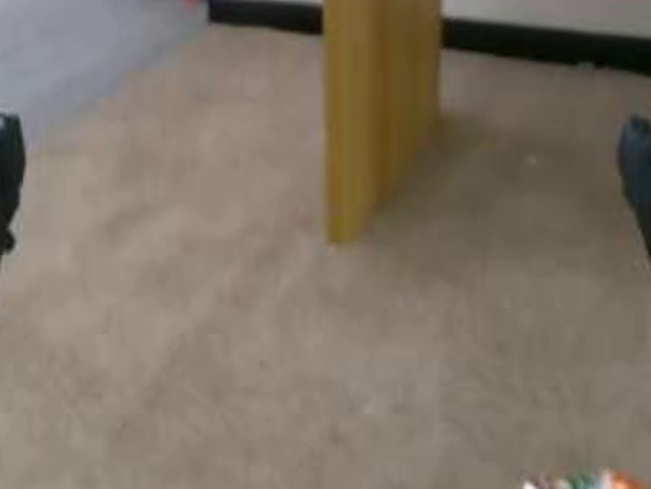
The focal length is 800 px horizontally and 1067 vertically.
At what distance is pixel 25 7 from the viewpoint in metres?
1.94

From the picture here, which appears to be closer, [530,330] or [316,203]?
[530,330]

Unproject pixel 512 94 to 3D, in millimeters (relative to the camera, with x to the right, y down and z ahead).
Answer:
(314, -193, 1378)

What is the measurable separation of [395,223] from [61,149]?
0.56 meters

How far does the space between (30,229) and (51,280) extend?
0.12m

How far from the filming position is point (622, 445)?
0.73 m

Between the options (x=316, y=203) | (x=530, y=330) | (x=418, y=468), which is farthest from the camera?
(x=316, y=203)

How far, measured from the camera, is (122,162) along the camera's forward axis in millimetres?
1206

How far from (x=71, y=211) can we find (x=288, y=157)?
32.4 cm

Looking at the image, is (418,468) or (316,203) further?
(316,203)

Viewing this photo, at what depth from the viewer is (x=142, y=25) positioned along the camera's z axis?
1769 mm

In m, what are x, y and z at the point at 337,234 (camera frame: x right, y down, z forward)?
(0.013, -0.011, 1.008)

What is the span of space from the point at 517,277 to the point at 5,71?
3.611 feet

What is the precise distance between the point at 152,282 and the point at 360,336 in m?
0.26

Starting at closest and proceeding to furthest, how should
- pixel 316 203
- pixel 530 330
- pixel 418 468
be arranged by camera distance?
pixel 418 468, pixel 530 330, pixel 316 203

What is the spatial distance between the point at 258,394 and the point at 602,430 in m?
0.32

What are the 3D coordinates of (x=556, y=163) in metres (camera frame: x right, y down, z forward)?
(0.328, -0.089, 1.172)

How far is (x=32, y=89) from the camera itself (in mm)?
1469

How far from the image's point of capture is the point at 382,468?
0.72 metres

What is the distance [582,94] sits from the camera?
136.7cm

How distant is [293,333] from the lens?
34.11 inches

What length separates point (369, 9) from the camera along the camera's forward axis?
0.98 meters
